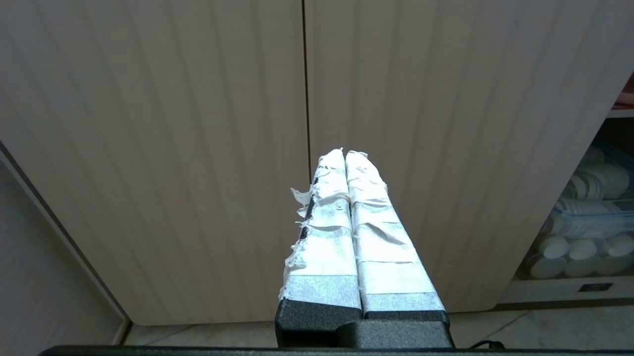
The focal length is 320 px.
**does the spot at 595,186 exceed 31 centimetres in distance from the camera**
Yep.

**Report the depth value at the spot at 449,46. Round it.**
Roughly 38 centimetres.

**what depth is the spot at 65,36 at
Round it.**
Roughly 36 centimetres.

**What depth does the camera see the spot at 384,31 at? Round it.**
Roughly 36 centimetres.

